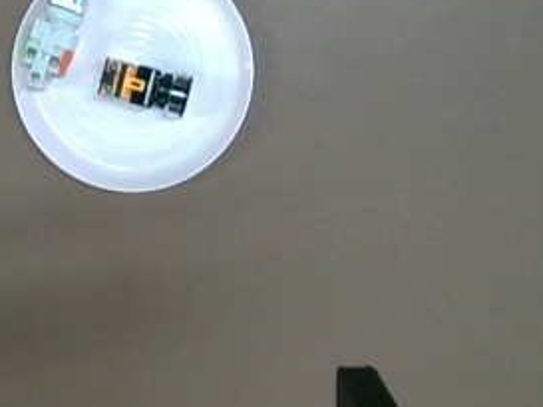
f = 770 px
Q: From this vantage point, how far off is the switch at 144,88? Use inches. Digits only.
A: 22
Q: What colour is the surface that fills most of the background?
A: The background surface is greyish brown.
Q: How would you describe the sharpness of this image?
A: The image is somewhat soft and low in resolution, so fine details are not crisp.
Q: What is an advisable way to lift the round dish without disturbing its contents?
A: Keep it level and lift gently.
